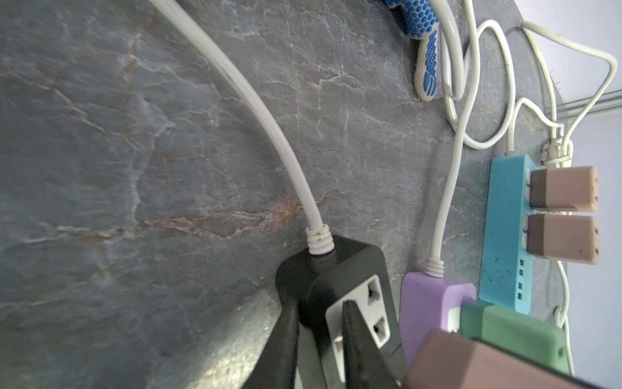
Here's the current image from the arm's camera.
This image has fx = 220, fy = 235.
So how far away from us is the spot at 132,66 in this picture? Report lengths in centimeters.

8.5 centimetres

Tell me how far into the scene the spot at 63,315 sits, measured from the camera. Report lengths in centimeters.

7.3 centimetres

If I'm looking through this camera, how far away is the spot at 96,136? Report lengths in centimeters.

7.8 centimetres

